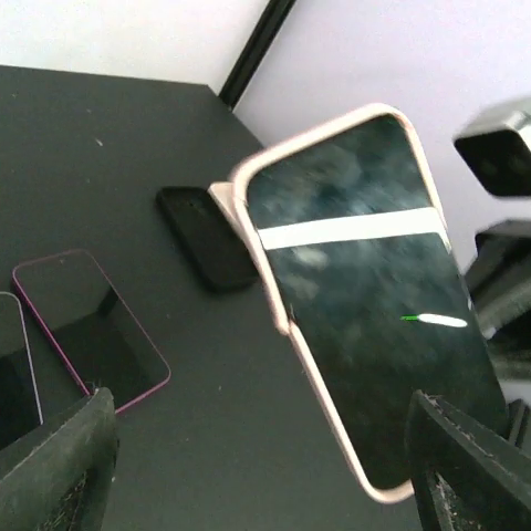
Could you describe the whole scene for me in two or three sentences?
Several phone-like devices are on or above a dark tabletop, with a pale wall behind. The largest has a pale pink edge and is tilted, with a white band and a small green-and-white mark on its dark front. Two dark gripper fingers reach in from the bottom of the view, and some grey and black equipment is at the right.

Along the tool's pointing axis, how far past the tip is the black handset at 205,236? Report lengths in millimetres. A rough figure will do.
approximately 408 mm

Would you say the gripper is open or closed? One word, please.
Open

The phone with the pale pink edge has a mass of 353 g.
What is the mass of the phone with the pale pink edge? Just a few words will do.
353 g

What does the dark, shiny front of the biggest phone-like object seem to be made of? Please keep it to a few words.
Glass, by the look of it

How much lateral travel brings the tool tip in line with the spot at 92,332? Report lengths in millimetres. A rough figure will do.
140 mm to the left

